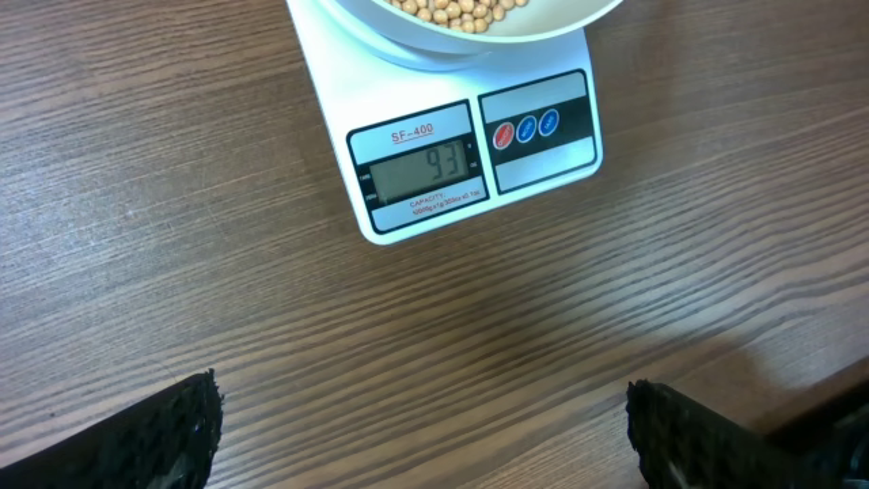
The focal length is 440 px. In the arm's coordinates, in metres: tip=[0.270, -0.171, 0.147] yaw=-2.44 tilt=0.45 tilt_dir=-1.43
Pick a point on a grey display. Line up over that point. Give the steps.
Grey display: pixel (432, 167)
Spot straight below the gripper: (364, 283)
Error right in the picture ≈ 0.034 m
Error up in the picture ≈ 0.064 m
Picture right, in the arm's axes = (cos(yaw), sin(yaw)) = (cos(-2.44), sin(-2.44)) = (-0.764, -0.645)
Picture up, in the arm's axes = (-sin(yaw), cos(yaw)) = (0.645, -0.764)
Move = error right × picture right + error up × picture up = 0.034 × (-0.764, -0.645) + 0.064 × (0.645, -0.764) = (0.015, -0.071) m
New position = tip + move = (0.270, -0.171) + (0.015, -0.071) = (0.285, -0.242) m
Length of the move = √(0.015² + (-0.071)²) = 0.073 m
Already lined up (within 0.02 m)? 0.073 ≥ 0.02, so no
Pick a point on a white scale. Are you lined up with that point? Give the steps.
White scale: pixel (459, 140)
Spot straight below the gripper: (364, 283)
Error right in the picture ≈ 0.049 m
Error up in the picture ≈ 0.078 m
Picture right, in the arm's axes = (cos(yaw), sin(yaw)) = (cos(-2.44), sin(-2.44)) = (-0.764, -0.645)
Picture up, in the arm's axes = (-sin(yaw), cos(yaw)) = (0.645, -0.764)
Move = error right × picture right + error up × picture up = 0.049 × (-0.764, -0.645) + 0.078 × (0.645, -0.764) = (0.013, -0.091) m
New position = tip + move = (0.270, -0.171) + (0.013, -0.091) = (0.283, -0.262) m
Length of the move = √(0.013² + (-0.091)²) = 0.092 m
Lined up (within 0.02 m)? 0.092 ≥ 0.02, so no
